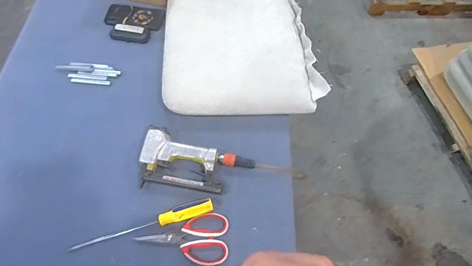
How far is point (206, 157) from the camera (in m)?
0.65
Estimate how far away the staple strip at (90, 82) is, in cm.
77.6
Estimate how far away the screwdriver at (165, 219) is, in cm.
61.1
